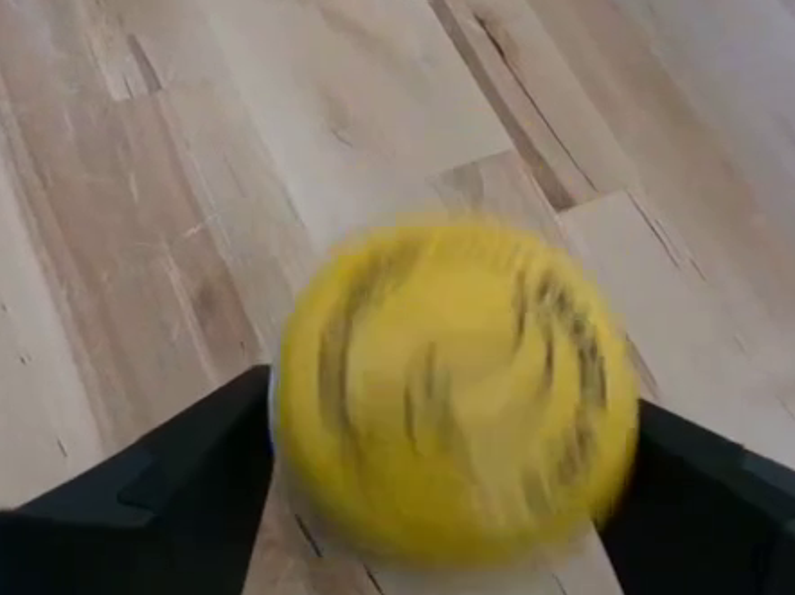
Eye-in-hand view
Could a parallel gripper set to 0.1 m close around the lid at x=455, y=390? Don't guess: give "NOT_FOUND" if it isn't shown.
yes
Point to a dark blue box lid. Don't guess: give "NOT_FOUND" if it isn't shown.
NOT_FOUND
